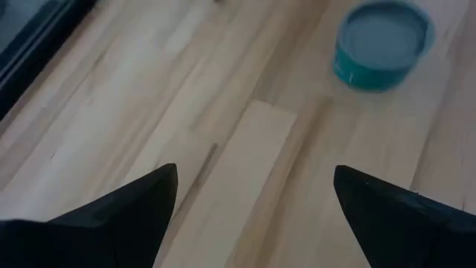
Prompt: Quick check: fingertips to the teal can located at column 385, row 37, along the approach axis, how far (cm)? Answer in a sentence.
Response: In the pointing direction, the distance still to close between the jaws and the teal can located at column 385, row 37 is 9.7cm.

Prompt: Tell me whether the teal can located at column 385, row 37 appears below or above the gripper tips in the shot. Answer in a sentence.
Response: In the shot, the teal can located at column 385, row 37 is above the gripper tips.

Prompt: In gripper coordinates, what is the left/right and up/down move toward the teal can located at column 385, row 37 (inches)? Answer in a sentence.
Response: In the tool frame, pointing the fingers straight at the teal can located at column 385, row 37 calls for a shift of 3.9in right and 2.5in up.

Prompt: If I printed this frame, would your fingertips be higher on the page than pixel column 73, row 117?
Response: No.

